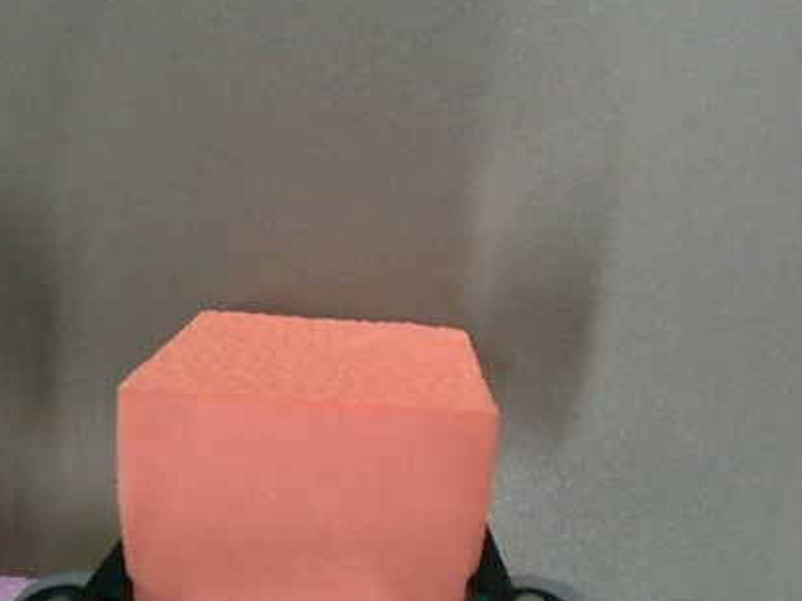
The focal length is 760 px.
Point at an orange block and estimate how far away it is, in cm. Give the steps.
Position in the image: (308, 459)
Edges: (122, 525), (484, 525)
Size in pixels = 484 - 122 = 362 px
Real size: about 5.6 cm
Distance from the camera = focal length * real size / size in pixels = 760 * 5.6 / 362 = 11.8 cm
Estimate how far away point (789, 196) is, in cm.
16.6
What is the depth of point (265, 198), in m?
0.175
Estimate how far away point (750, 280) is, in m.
0.169
